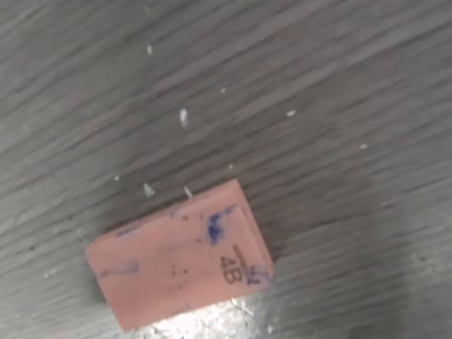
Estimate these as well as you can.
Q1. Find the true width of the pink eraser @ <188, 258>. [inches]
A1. 1.0 in

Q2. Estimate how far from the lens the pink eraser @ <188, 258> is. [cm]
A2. 9.0 cm

